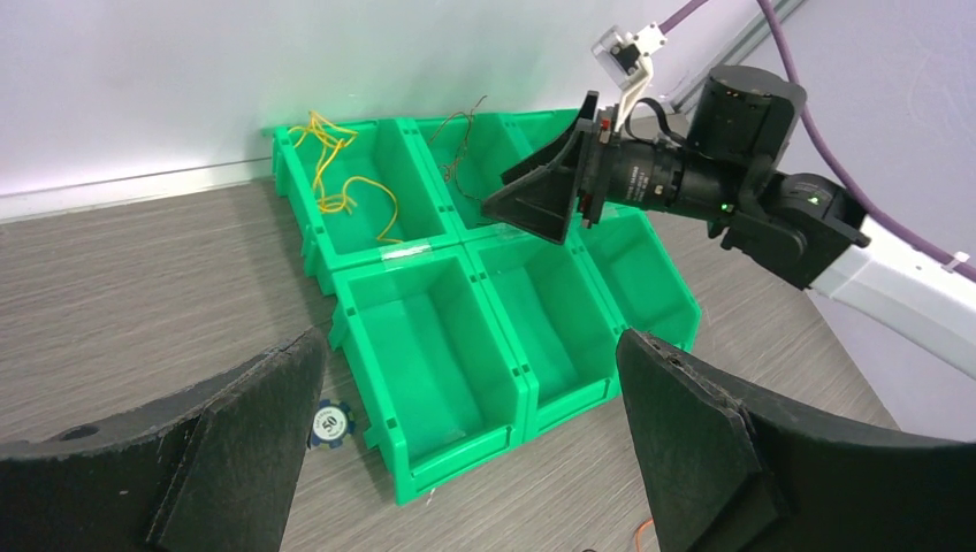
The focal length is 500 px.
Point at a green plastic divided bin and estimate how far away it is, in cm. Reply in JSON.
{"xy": [418, 338], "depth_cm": 47.6}
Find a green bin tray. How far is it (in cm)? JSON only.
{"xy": [384, 154], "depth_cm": 51.4}
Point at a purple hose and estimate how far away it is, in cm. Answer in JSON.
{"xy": [930, 250], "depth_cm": 35.4}
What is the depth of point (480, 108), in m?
0.618
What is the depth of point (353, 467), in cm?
40.4
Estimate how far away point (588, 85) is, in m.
0.694
